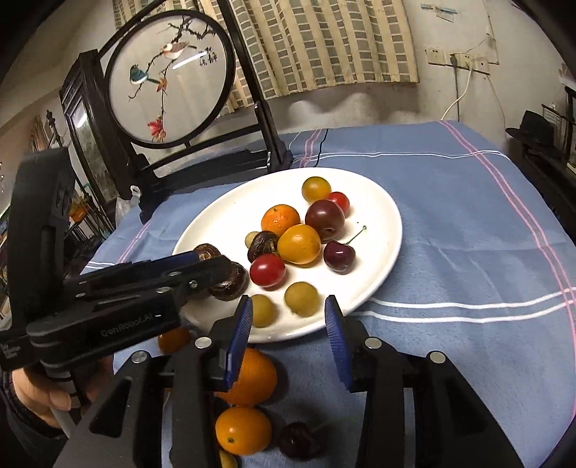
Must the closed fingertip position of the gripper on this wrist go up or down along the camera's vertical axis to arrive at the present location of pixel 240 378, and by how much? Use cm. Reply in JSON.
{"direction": "down", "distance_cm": 4.8}

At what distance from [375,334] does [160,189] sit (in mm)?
531

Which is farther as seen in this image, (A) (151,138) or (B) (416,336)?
(A) (151,138)

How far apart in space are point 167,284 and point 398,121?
3.502ft

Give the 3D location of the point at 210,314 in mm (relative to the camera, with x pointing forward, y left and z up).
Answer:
(186, 71, -63)

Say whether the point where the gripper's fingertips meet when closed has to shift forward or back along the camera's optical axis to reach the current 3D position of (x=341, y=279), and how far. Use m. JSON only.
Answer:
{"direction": "forward", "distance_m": 0.062}

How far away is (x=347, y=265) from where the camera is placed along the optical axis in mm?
186

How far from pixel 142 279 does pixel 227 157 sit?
30.7cm

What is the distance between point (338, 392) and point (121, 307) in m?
0.14

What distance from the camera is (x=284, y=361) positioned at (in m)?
0.15

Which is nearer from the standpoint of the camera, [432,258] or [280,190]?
[432,258]

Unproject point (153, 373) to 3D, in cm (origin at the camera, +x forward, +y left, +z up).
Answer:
(6.2, 5.1, -4.8)

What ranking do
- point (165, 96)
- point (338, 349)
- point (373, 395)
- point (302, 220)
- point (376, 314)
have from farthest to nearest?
point (165, 96)
point (302, 220)
point (376, 314)
point (338, 349)
point (373, 395)

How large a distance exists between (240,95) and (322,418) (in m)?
0.99

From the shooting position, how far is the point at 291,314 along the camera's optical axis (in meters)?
0.18

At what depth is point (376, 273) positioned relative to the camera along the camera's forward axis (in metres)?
0.16

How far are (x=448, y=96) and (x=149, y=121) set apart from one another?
1.10 meters

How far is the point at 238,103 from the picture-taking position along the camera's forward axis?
0.78 metres

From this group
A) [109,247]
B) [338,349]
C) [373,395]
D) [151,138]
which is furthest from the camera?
[109,247]

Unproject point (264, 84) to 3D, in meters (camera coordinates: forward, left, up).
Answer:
(0.732, 0.100, 0.661)

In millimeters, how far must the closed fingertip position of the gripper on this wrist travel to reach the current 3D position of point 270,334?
29

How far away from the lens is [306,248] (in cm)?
19.5

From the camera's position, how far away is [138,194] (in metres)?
1.08

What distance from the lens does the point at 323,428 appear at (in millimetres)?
109

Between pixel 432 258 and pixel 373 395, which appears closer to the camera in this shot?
pixel 373 395

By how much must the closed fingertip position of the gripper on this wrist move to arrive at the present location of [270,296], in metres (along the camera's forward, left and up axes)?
(0.070, 0.018, -0.011)

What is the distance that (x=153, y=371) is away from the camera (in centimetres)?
6.2
